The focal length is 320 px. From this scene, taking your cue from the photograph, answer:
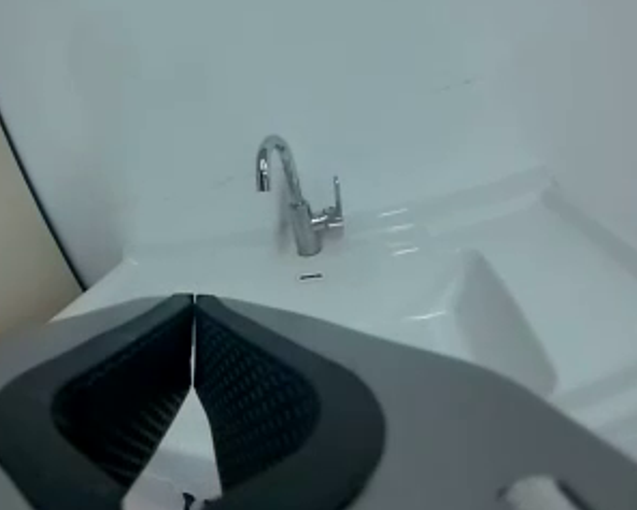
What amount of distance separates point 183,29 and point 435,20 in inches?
20.55

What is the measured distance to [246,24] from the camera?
1.742 feet

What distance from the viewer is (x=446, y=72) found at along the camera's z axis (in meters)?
0.575

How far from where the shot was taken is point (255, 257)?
742 mm

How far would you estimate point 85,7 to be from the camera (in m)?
0.490

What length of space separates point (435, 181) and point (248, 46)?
0.475m

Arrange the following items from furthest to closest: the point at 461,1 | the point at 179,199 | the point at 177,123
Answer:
the point at 179,199 → the point at 177,123 → the point at 461,1

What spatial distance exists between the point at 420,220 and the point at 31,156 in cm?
109.0

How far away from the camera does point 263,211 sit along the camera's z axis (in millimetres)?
737

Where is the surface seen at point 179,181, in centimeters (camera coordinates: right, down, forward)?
(-32.4, -16.3, 71.4)

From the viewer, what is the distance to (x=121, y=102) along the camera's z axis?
2.028 ft

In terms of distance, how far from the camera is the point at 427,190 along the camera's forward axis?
2.276ft

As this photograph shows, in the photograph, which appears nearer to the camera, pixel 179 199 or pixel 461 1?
pixel 461 1

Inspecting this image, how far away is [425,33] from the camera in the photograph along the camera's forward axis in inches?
21.23

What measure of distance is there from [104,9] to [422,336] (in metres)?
0.976

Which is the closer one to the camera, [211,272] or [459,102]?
[459,102]

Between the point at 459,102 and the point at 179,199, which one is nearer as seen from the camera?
the point at 459,102

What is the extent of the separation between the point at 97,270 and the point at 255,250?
1.782 feet

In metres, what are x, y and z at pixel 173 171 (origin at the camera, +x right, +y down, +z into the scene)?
(-0.337, -0.187, 0.700)

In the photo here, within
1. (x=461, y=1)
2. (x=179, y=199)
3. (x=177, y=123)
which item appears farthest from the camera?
(x=179, y=199)

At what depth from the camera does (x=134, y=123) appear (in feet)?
2.116

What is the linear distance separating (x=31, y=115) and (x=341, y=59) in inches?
35.24

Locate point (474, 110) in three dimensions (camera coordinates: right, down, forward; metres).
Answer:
(0.321, -0.254, 0.610)
